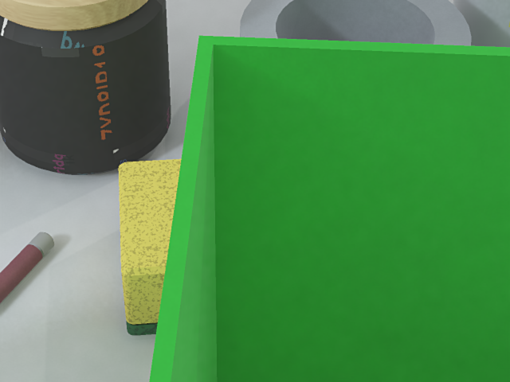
- measured depth of the spot at pixel (51, 304): 45 centimetres
- deeper of the spot at pixel (160, 121) and the spot at pixel (214, 301): the spot at pixel (160, 121)
- the spot at pixel (499, 118) distance from the spot at pixel (51, 304): 22 centimetres
- straight-line distance the spot at pixel (214, 301) to the spot at pixel (126, 305): 8 centimetres
- the spot at pixel (499, 118) range from camera: 30 centimetres
- the spot at pixel (180, 282) depth: 23 centimetres
- further back: the spot at pixel (126, 305) or the spot at pixel (283, 317): the spot at pixel (126, 305)
- the spot at pixel (283, 317)–the spot at pixel (180, 282) distance: 14 centimetres
